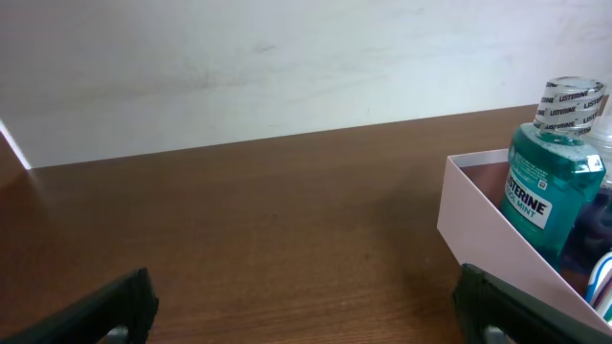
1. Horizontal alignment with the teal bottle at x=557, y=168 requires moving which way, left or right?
Right, I think.
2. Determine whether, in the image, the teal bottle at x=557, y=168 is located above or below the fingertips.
In the image, the teal bottle at x=557, y=168 is above the fingertips.
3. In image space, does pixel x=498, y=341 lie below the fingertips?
Yes.
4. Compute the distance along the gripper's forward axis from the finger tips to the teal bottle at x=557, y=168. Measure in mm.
Roughly 122 mm.
